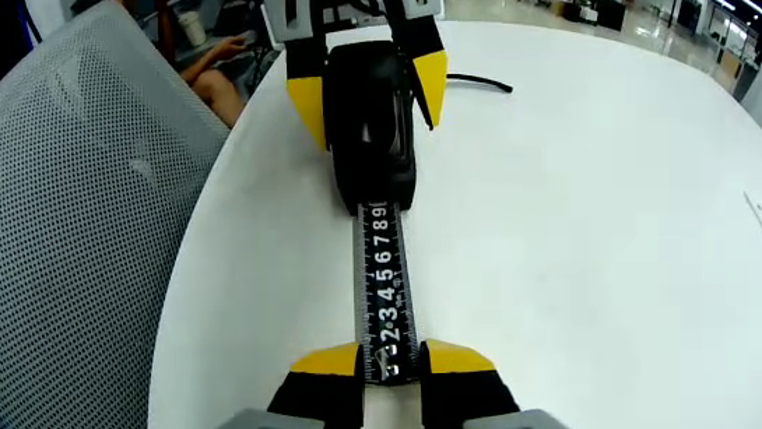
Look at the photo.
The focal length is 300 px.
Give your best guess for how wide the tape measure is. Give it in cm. It's about 2.4 centimeters across.
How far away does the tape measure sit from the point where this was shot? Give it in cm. I'd estimate 12.0 centimeters.
